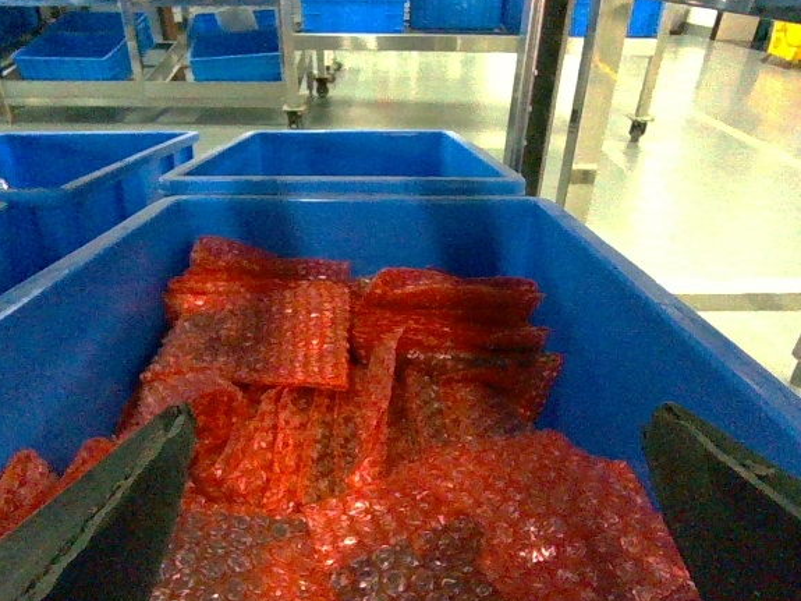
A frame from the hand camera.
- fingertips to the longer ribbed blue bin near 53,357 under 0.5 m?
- yes
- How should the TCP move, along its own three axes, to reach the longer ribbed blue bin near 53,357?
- left: 0.179 m / down: 0.112 m / forward: 0.166 m
